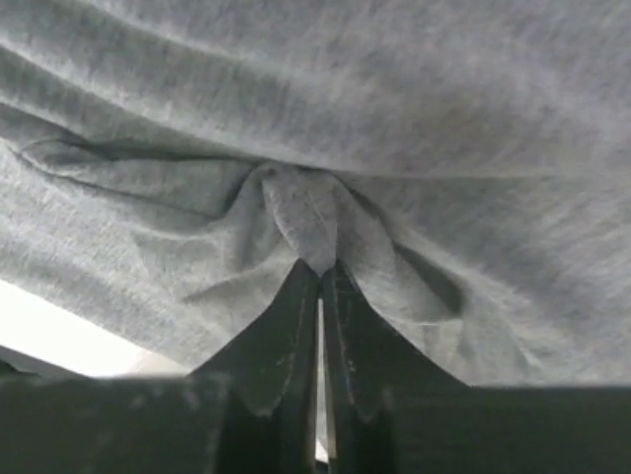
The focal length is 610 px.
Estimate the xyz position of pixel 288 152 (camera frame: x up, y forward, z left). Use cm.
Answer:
(1.7, 12.2, 0.5)

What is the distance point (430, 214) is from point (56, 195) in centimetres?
10.1

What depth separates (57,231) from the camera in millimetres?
182

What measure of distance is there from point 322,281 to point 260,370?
47mm

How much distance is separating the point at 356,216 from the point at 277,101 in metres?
0.03

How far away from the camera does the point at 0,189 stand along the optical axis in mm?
167

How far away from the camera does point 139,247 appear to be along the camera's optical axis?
16.6 centimetres

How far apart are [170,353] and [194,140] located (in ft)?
0.40

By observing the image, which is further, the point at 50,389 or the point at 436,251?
the point at 436,251

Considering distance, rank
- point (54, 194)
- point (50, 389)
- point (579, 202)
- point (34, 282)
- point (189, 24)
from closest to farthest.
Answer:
1. point (50, 389)
2. point (189, 24)
3. point (579, 202)
4. point (54, 194)
5. point (34, 282)

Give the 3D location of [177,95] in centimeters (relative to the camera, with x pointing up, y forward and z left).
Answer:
(2.6, 11.1, 2.6)

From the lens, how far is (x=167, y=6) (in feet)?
0.32

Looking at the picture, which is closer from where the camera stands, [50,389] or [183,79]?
[50,389]

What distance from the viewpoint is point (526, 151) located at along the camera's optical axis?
0.12 m

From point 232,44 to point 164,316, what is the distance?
133mm

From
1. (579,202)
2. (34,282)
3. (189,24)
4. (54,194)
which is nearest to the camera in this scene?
(189,24)

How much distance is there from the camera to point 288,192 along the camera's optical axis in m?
0.13

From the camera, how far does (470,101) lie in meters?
0.11

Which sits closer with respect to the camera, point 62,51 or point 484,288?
point 62,51

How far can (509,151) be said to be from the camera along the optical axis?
11.7 cm

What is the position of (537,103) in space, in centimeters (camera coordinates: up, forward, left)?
(2.5, 11.0, -4.1)

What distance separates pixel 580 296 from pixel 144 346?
156mm

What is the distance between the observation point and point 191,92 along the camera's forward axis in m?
0.11
